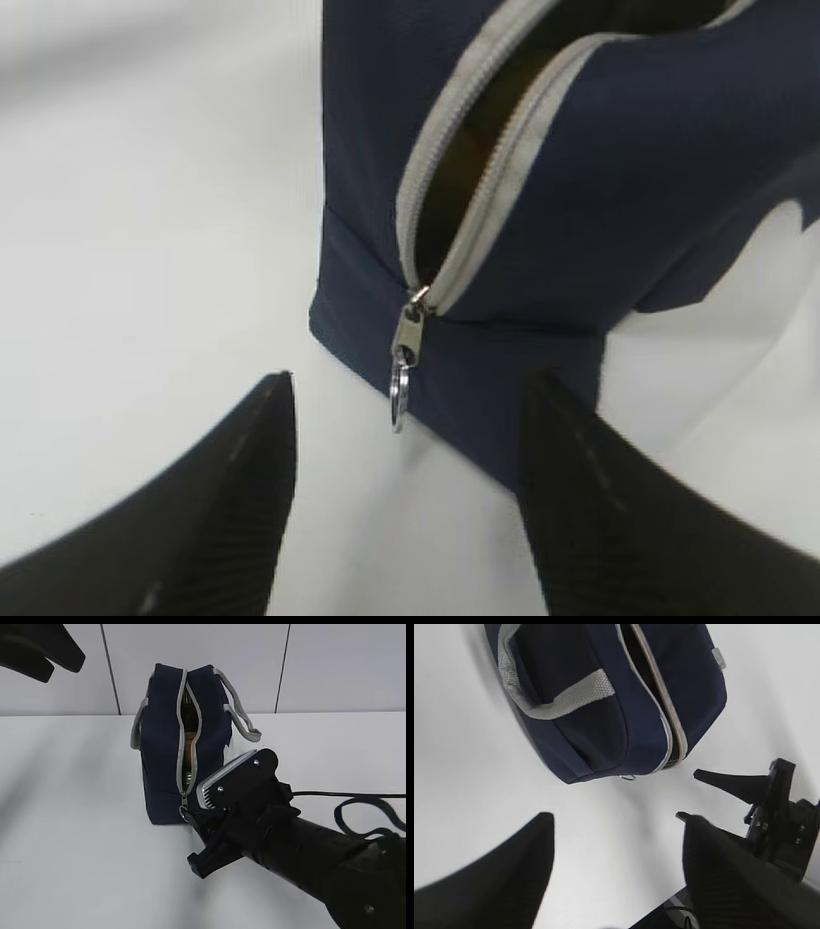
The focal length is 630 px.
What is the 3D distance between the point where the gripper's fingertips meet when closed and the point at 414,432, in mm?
148

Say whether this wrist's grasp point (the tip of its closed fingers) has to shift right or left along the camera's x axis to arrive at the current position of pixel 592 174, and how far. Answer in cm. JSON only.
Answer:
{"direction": "right", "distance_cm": 3.9}

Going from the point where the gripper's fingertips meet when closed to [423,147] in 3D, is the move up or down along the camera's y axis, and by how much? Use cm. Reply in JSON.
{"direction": "up", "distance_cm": 5.6}

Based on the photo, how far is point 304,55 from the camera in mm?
456

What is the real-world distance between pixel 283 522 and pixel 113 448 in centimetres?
17.3

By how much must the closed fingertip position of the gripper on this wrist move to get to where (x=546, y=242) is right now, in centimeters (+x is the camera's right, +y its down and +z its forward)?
(3.2, -3.5, 2.6)

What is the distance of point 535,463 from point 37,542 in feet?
0.670

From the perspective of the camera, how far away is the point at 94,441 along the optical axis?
253 millimetres

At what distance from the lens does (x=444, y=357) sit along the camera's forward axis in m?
0.202

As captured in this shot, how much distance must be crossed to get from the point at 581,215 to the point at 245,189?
25.8cm

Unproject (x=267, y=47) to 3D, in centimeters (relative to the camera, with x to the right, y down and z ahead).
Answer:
(-10.5, -17.3, 46.1)

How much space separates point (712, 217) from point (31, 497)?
0.815 feet

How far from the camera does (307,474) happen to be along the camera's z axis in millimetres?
250

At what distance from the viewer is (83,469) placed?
0.245 m

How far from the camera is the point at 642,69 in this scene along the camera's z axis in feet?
0.403

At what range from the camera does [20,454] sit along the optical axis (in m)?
0.247

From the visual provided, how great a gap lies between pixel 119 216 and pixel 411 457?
0.203m

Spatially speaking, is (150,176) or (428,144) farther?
(150,176)

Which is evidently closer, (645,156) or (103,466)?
(645,156)

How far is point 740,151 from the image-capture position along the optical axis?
12.6 centimetres

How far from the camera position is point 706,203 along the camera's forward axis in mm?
134

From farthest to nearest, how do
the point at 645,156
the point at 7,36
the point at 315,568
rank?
1. the point at 7,36
2. the point at 315,568
3. the point at 645,156

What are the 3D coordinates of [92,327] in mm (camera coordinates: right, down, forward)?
(-146, 19, 288)

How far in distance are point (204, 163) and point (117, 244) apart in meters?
0.074

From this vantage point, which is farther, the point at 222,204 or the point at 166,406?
the point at 222,204

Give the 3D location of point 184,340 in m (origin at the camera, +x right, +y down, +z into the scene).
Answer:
(-0.104, 0.025, 0.287)

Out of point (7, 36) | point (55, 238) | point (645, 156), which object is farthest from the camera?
point (7, 36)
